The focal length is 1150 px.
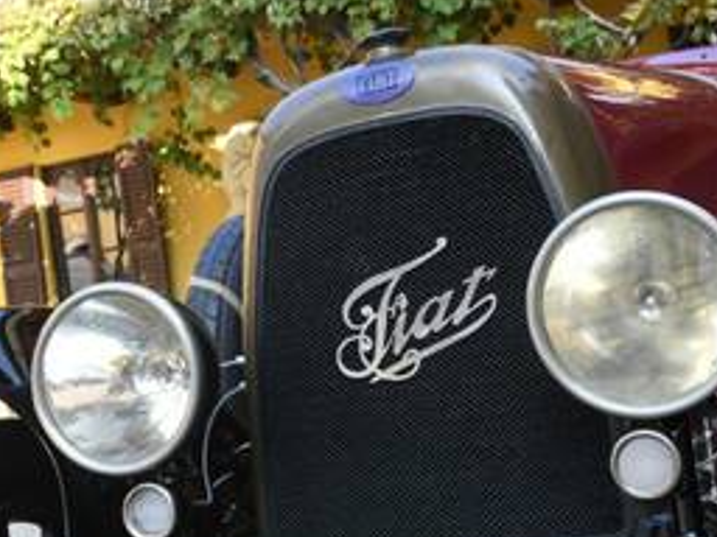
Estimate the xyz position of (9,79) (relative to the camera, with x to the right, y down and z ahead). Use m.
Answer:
(-2.47, -1.34, 8.21)

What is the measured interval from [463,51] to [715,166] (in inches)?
24.2

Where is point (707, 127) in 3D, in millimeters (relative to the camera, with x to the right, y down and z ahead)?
(608, -246, 2003)

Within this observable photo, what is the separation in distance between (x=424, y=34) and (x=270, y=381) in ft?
19.3

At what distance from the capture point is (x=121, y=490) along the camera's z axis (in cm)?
181

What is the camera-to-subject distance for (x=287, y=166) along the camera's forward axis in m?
1.69

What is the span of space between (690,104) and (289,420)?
896 mm

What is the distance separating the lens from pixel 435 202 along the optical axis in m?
1.60

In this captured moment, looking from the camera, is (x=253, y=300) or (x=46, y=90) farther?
(x=46, y=90)

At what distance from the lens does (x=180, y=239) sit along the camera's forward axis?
9499 millimetres

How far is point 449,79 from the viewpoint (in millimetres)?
1598

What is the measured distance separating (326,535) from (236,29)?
6.29 meters

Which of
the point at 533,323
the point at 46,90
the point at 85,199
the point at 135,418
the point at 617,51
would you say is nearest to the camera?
the point at 533,323

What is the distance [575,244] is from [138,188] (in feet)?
27.7

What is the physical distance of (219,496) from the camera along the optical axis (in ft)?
5.87

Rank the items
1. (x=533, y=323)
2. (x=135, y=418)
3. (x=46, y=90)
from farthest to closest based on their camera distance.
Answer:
(x=46, y=90)
(x=135, y=418)
(x=533, y=323)

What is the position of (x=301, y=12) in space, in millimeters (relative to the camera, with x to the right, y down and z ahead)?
(-367, -1641, 7403)

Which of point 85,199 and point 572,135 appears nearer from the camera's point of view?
point 572,135

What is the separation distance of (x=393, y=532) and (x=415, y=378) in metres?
0.22

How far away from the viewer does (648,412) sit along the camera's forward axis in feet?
4.52

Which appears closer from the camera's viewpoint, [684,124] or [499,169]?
[499,169]

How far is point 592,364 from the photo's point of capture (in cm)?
140

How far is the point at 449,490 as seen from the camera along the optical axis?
1.61 metres
